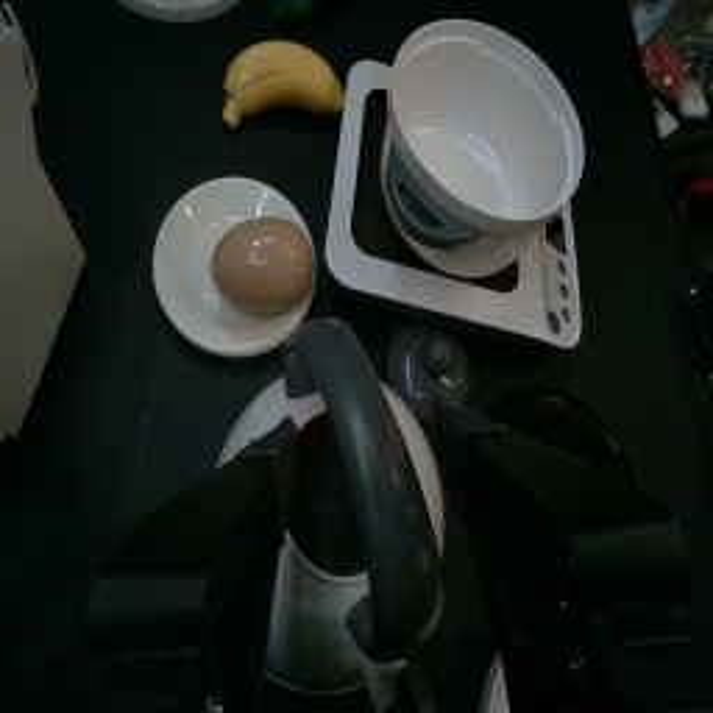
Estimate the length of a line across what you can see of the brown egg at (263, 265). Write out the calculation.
True span ≈ 6.5 cm
Endpoints: (213, 265), (310, 265)
Span in pixels = 310 - 213 = 97 px
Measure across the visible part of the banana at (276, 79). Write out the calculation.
True span ≈ 9.1 cm
Endpoints: (225, 87), (332, 72)
Span in pixels = √((332 - 225)² + (87 - 72)²) = 108 px
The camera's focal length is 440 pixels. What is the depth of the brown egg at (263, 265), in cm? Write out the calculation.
Depth = focal length × true span / span in pixels = 440 × 6.5 / 97 = 29.5 cm
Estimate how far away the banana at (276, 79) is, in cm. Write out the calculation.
Depth = focal length × true span / span in pixels = 440 × 9.1 / 108 = 37.1 cm
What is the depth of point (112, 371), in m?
0.29
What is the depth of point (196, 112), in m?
0.37
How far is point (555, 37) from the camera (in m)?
0.49
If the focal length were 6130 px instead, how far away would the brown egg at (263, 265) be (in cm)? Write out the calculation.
Depth = focal length × true span / span in pixels = 6130 × 6.5 / 97 = 410.8 cm
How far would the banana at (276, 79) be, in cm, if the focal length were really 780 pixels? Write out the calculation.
Depth = focal length × true span / span in pixels = 780 × 9.1 / 108 = 65.7 cm
